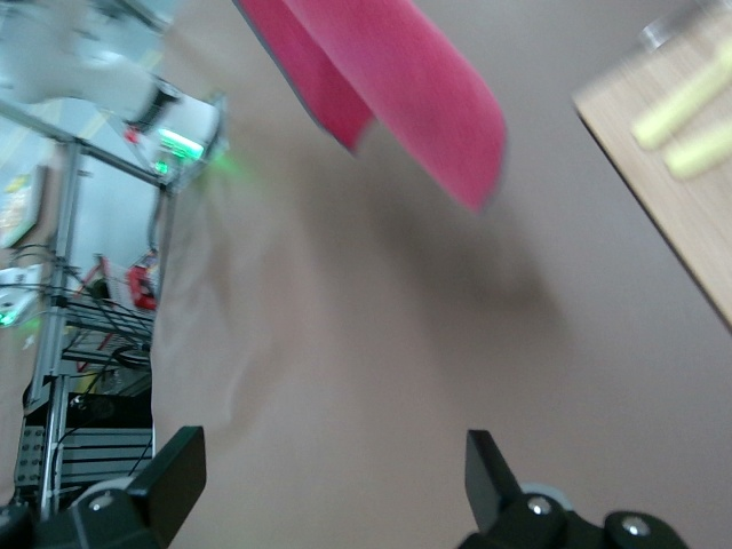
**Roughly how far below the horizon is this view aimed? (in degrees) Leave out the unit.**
51

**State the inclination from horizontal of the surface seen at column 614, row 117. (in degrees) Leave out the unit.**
2

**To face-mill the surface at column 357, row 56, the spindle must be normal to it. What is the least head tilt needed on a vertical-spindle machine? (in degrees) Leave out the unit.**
43

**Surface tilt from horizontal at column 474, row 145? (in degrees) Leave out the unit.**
53

